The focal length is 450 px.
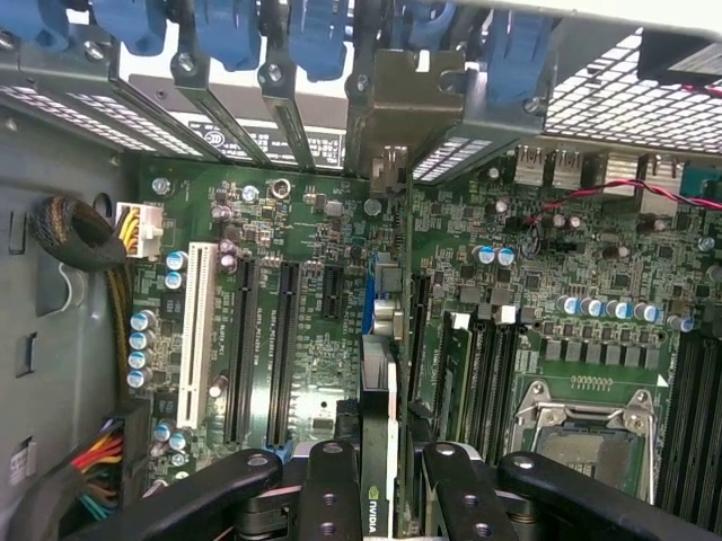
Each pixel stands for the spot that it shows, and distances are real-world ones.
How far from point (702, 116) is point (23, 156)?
0.706 ft

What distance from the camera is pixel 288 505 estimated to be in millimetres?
91

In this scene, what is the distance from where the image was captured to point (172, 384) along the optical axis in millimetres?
214

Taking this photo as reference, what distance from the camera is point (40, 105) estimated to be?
12.7cm

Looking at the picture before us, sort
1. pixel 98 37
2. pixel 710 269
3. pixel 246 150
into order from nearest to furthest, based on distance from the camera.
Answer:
pixel 98 37 < pixel 246 150 < pixel 710 269

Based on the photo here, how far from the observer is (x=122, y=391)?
0.689ft

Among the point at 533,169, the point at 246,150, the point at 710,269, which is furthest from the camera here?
the point at 710,269

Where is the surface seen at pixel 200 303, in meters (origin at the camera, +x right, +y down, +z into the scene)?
(-0.073, 0.013, 0.202)

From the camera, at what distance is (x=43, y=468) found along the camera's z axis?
167 millimetres

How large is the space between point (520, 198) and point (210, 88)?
6.20 inches

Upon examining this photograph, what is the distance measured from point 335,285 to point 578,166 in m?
0.124

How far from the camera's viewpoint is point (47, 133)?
0.496ft

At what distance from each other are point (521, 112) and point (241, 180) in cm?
14.1

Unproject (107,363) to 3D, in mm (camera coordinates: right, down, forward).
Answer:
(-118, 41, 205)

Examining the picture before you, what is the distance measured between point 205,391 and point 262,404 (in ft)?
0.090

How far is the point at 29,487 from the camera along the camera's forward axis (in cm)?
16.0

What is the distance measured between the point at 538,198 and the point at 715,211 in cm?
9.4

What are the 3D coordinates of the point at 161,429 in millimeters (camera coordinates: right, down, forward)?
(-94, 73, 208)

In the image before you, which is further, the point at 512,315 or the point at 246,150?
the point at 512,315

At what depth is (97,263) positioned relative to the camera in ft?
0.515

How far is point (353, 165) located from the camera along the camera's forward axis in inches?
7.27

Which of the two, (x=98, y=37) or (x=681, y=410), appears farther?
(x=681, y=410)

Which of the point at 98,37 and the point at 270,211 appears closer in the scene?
the point at 98,37
